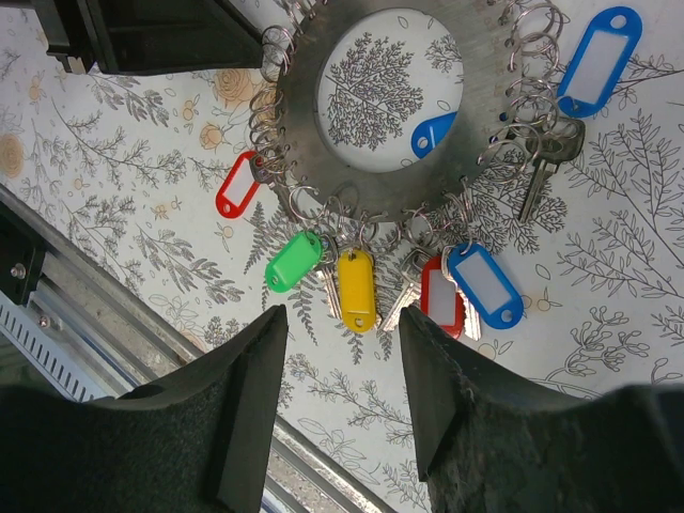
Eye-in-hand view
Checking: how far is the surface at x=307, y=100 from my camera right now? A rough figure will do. Roughly 25 cm from the viewpoint.
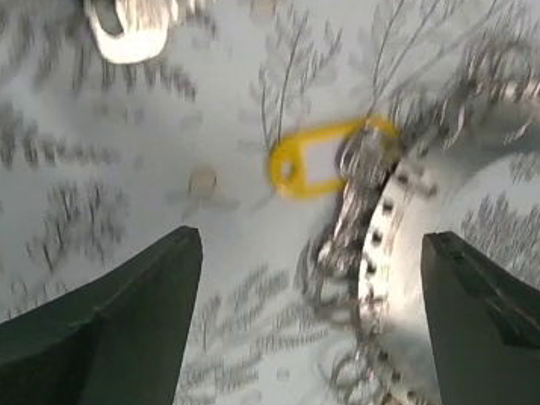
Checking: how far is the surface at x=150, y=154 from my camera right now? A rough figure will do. Roughly 17 cm from the viewpoint.
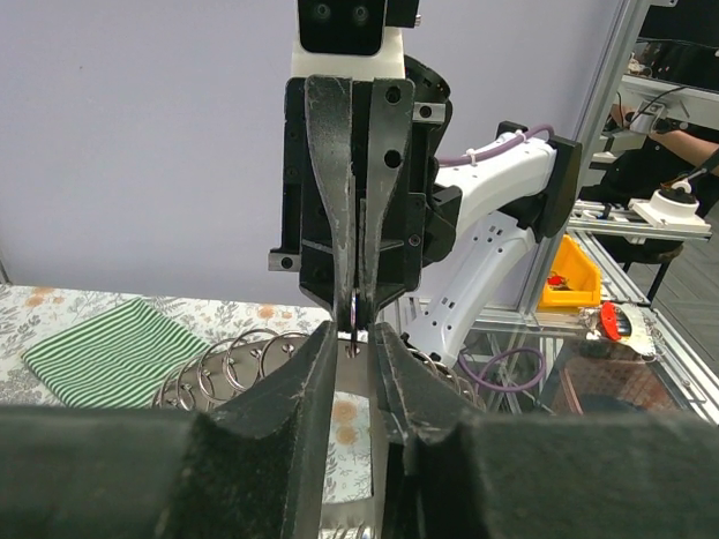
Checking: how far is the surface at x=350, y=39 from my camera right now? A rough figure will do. Roughly 22 cm from the viewpoint.
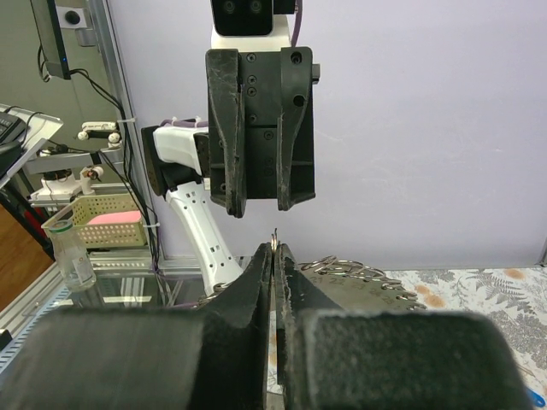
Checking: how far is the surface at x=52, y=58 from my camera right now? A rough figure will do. Roughly 56 cm from the viewpoint.
